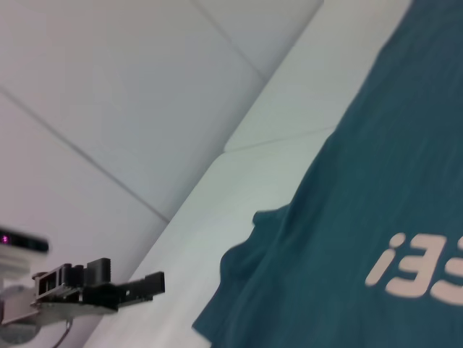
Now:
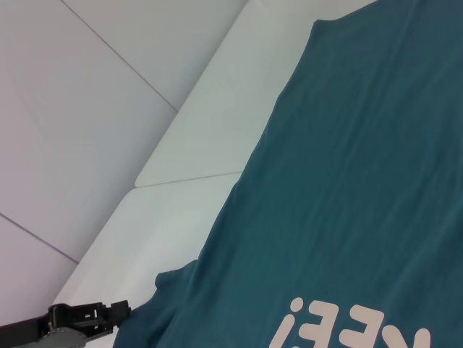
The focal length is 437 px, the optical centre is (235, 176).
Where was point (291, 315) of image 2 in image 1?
[392, 249]
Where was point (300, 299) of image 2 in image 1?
[402, 234]
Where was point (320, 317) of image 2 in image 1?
[425, 249]
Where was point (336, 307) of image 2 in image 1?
[444, 237]
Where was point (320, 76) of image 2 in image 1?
[426, 25]
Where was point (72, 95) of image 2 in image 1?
[170, 61]
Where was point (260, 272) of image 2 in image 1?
[356, 213]
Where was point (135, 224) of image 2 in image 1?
[225, 182]
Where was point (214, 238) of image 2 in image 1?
[306, 185]
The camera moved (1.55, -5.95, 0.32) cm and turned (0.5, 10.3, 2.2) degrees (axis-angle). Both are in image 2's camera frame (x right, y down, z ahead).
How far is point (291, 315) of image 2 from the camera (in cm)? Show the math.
Match in image 1: (392, 249)
Lens distortion: small
With the camera's turn undone = (392, 249) rotated by (-0.5, -10.3, -2.2) degrees = (311, 245)
Disparity in y = 245 − 315 = -70 px
Pixels from centre = 245 − 176 = 69 px
Depth = (focal length × move down − pixels from centre × move ahead) / disparity = (437 × (-5.95) − 69 × 0.32) / (-70) = (-2600.15 − 22.08) / (-70) = -2622.23 / (-70) = 37.5 cm
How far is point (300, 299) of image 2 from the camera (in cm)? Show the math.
Match in image 1: (402, 234)
Lens distortion: small
With the camera's turn undone = (402, 234) rotated by (-0.5, -10.3, -2.2) degrees = (319, 230)
Disparity in y = 230 − 299 = -69 px
Pixels from centre = 230 − 176 = 54 px
Depth = (focal length × move down − pixels from centre × move ahead) / disparity = (437 × (-5.95) − 54 × 0.32) / (-69) = (-2600.15 − 17.28) / (-69) = -2617.43 / (-69) = 37.9 cm
